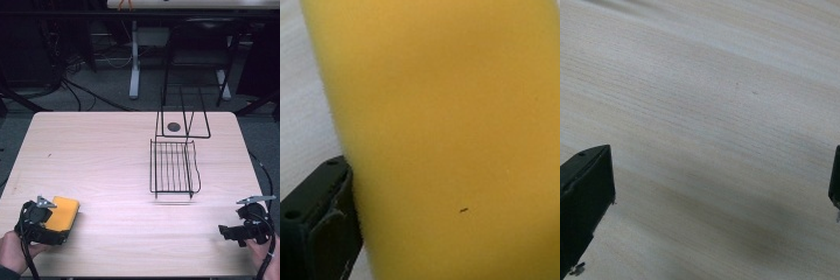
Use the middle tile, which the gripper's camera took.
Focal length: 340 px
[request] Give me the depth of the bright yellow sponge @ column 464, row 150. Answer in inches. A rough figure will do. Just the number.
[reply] 3
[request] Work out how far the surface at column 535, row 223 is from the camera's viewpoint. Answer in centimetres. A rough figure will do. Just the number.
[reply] 8
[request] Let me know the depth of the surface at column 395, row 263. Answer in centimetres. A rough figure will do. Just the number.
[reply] 9
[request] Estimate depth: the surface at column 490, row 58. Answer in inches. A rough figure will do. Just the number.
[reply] 4
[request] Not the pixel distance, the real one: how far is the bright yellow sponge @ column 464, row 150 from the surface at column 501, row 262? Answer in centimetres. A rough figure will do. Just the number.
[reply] 3
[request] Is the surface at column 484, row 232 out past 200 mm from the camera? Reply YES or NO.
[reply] NO.
